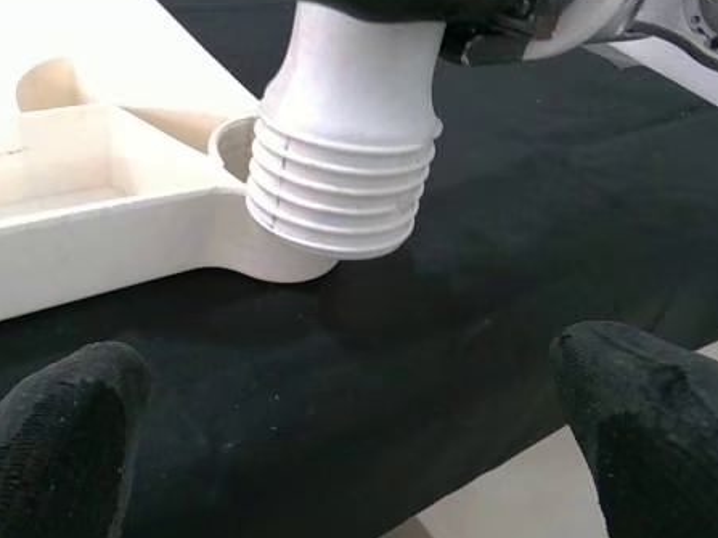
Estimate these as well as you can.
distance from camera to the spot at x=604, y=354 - 8.9cm.
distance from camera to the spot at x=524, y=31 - 19.9cm.
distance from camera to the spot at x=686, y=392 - 7.4cm.
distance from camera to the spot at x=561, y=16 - 20.5cm.
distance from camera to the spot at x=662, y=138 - 43.9cm.
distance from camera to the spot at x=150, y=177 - 23.2cm.
